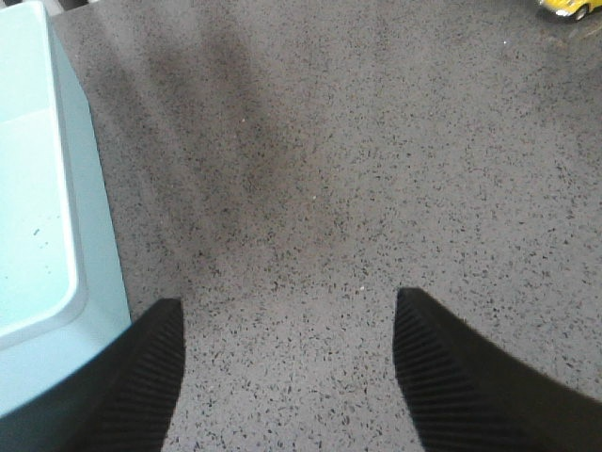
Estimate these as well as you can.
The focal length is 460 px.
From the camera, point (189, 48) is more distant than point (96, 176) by 13.9 centimeters.
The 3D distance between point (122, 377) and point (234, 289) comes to 24.7 centimeters.
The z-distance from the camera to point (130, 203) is 38.2 centimeters.
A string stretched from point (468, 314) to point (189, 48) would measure 39.1 centimeters.
